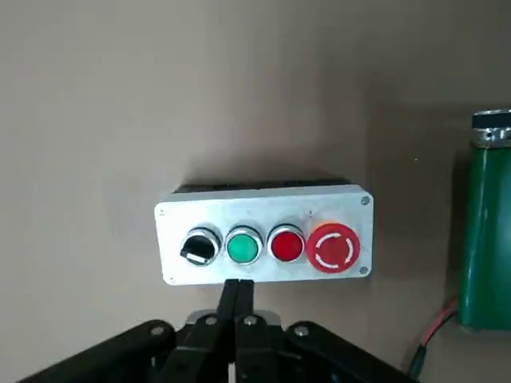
From which side of the photo should a sideways-moving cover start so that the red button at (332, 247) stays visible longer than the green button at (242, 247), right or left?
Left
In a horizontally mirrored copy of this shot, the green button at (242, 247) sits on which side of the red button at (332, 247), left or right?
Right
